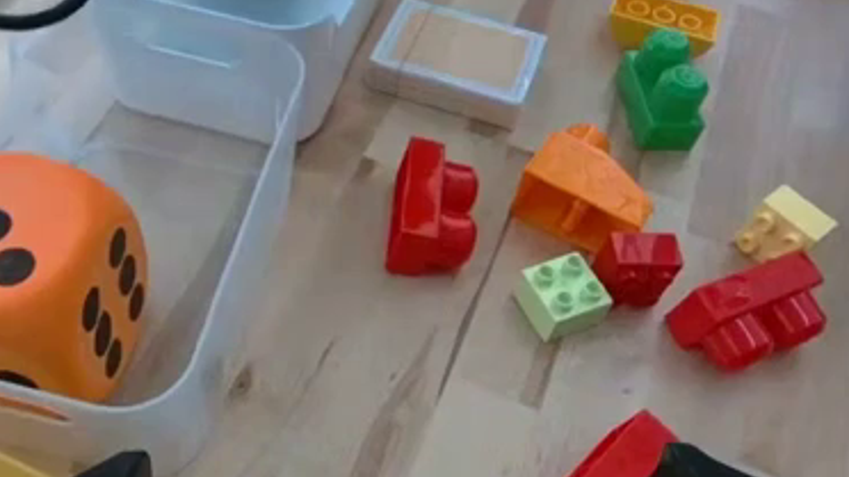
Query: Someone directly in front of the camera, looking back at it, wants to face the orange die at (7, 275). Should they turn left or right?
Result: Right.
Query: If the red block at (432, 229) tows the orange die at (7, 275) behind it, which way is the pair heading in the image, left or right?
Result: Right.
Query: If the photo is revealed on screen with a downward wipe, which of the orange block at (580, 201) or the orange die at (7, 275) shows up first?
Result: The orange block.
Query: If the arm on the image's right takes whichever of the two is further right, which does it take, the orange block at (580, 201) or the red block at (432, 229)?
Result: The orange block.
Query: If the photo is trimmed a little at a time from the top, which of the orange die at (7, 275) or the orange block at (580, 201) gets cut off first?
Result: The orange block.
